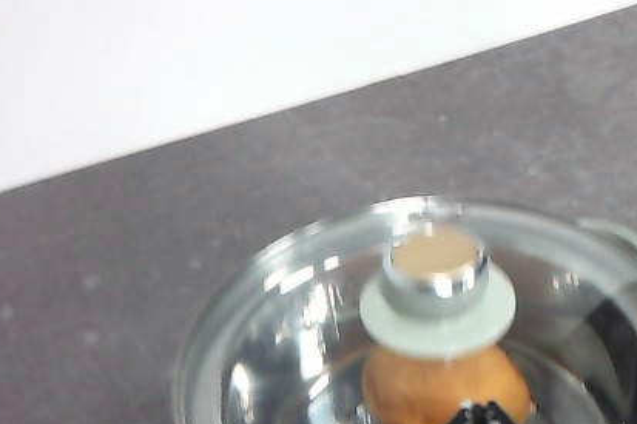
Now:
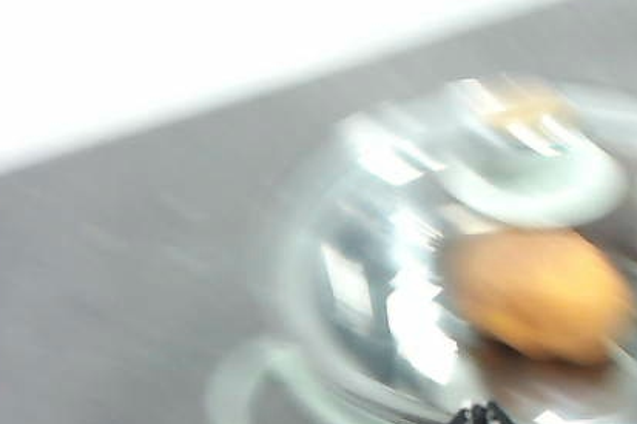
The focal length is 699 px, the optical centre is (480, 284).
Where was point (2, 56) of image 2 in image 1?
out of view
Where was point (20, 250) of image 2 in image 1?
out of view
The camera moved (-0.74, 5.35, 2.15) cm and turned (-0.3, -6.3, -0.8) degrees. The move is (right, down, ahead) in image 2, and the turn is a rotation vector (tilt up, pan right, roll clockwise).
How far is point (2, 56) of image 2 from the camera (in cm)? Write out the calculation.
Match in image 1: out of view, so can't triangulate
Estimated depth ≈ 65.0 cm
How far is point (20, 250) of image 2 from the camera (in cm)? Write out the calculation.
Match in image 1: out of view, so can't triangulate
Estimated depth ≈ 58.0 cm
